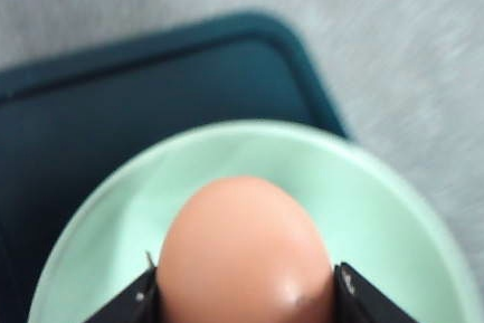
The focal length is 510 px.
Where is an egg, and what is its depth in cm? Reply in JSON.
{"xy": [244, 272], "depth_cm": 10.3}
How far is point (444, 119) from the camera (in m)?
0.269
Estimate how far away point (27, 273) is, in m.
0.194
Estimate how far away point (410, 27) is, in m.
0.284
